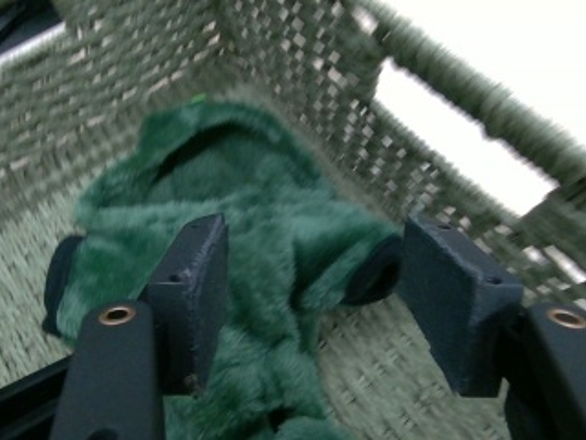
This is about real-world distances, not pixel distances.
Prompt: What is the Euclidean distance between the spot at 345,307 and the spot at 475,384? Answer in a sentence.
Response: They're about 13.7 centimeters apart.

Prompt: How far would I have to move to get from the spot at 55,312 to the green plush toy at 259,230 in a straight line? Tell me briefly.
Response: Looks like 10.0 centimeters.

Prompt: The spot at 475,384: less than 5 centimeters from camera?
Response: nope

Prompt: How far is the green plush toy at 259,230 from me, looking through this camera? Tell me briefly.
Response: 16.5 centimeters from the camera.

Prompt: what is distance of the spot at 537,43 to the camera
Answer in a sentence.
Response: It's about 29.7 centimeters away.

